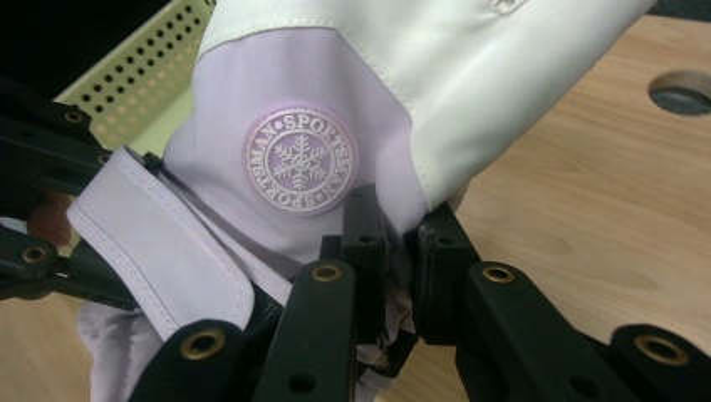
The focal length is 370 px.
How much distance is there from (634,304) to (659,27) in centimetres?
25.5

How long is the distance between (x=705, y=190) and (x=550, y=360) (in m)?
0.282

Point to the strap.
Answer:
[158, 243]

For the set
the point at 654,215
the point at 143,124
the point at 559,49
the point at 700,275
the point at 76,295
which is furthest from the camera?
the point at 143,124

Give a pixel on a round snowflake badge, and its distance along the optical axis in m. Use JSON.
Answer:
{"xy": [299, 159], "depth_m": 0.089}

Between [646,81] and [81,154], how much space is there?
1.252ft

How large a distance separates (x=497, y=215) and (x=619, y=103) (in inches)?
5.57

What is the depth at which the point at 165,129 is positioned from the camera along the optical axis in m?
0.421

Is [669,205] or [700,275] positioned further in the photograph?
[669,205]

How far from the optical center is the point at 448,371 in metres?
0.224

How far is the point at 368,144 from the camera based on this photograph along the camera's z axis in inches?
3.57

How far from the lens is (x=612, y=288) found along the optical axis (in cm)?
22.5

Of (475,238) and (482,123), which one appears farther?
(475,238)

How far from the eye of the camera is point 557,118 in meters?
0.296

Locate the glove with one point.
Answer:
(352, 92)

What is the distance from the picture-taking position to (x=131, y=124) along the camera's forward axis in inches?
16.23

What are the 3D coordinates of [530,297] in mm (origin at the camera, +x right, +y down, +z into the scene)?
(32, 17, 65)

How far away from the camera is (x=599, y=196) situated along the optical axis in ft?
0.839

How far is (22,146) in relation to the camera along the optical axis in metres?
0.120

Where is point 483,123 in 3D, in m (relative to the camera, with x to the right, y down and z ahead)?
(0.029, -0.018, 0.082)
